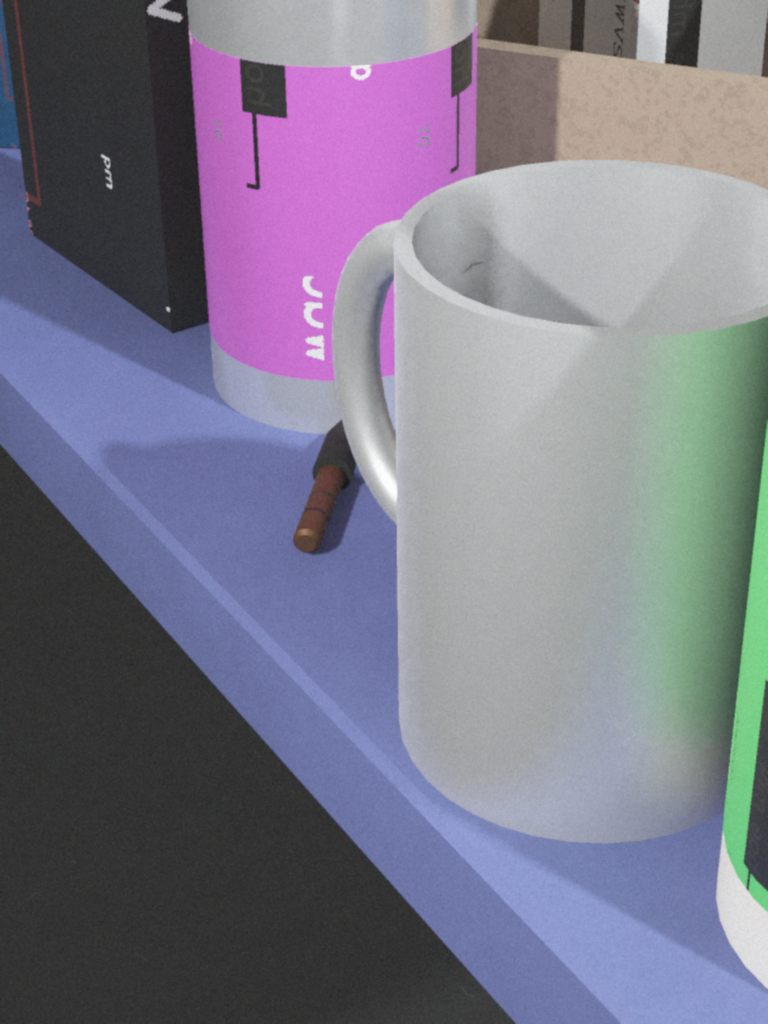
is the plug at (325,488) closer than 20 centimeters to the camera
(yes/no) no
Order the mug at (567,483) and the point at (388,323) by distance to the camera: which is closest? The mug at (567,483) is closer to the camera.
What's the distance to the point at (297,962) from the camera position, in cm? A rough figure will do. Close to 146 centimeters.
